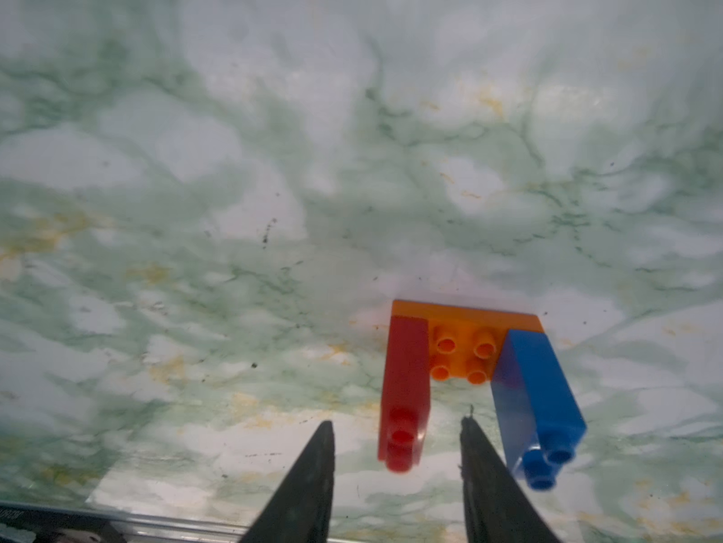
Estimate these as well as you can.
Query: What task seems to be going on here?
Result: Building with toy bricks
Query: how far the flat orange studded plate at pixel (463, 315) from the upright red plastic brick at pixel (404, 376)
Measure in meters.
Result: Approx. 0.038 m
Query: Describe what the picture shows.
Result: A dark two-fingered gripper is near a small structure of red, orange and blue toy bricks on a green and white marbled surface.
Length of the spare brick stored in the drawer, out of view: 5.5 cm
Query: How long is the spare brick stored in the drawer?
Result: The spare brick in the drawer is 5.5 cm long.
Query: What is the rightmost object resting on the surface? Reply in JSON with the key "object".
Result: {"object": "blue plastic toy brick"}
